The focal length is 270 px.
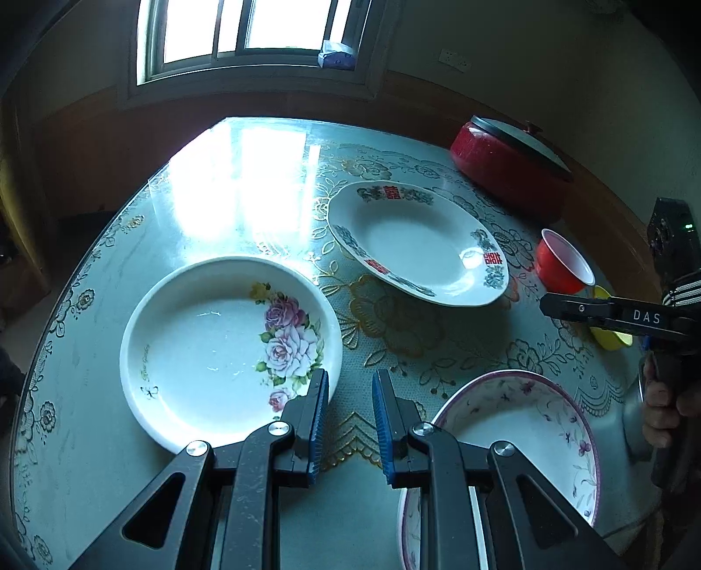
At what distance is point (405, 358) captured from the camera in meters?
0.203

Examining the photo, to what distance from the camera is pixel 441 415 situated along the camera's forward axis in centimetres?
14.7

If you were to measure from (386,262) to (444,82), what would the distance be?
1.273 meters

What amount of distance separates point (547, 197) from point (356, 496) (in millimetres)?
627

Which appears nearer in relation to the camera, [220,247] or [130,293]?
[130,293]

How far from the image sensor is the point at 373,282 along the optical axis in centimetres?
24.8

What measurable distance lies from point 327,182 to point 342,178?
0.029 m

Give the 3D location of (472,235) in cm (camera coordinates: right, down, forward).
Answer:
(14.9, -8.2, 29.2)

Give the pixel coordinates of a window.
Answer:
(246, 31)

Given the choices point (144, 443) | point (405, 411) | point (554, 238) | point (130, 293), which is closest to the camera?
point (405, 411)

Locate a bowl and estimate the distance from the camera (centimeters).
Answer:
(525, 430), 16.5 centimeters

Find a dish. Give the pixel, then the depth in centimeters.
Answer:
(228,350), 17.1 centimeters

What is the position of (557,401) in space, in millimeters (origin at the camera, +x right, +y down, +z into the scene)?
(176, 82, 166)

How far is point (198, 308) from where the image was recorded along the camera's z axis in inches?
7.23

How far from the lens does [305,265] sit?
245mm

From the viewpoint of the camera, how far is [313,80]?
91.3 cm

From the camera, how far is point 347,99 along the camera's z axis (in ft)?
3.254

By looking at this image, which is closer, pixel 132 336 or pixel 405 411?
pixel 405 411

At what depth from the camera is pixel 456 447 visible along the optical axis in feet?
0.229

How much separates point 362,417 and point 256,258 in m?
0.138
